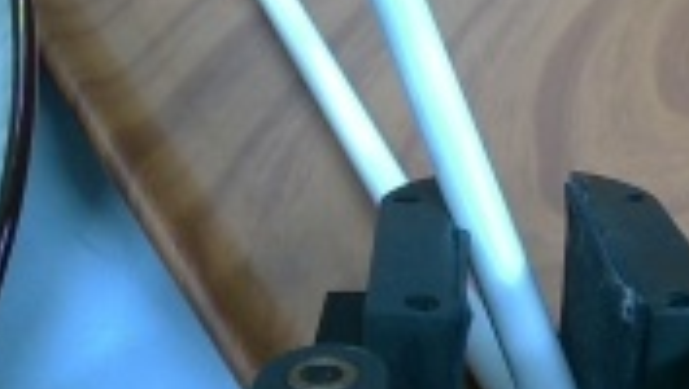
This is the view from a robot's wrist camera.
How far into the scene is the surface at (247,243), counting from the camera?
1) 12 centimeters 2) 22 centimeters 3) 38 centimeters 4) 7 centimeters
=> 1
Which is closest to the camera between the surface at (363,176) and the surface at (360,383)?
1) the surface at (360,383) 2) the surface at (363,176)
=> 1
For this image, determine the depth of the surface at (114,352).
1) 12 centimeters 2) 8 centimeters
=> 1
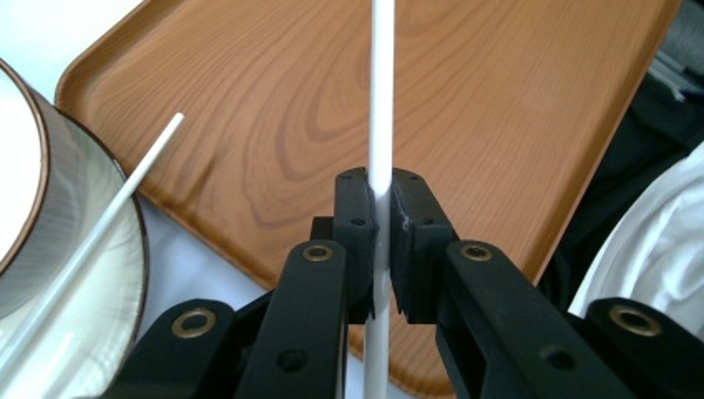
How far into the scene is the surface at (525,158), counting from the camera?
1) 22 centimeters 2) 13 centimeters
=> 1
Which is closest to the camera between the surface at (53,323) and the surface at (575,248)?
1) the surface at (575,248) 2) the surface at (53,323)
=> 2
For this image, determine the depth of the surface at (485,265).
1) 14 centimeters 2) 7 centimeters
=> 2
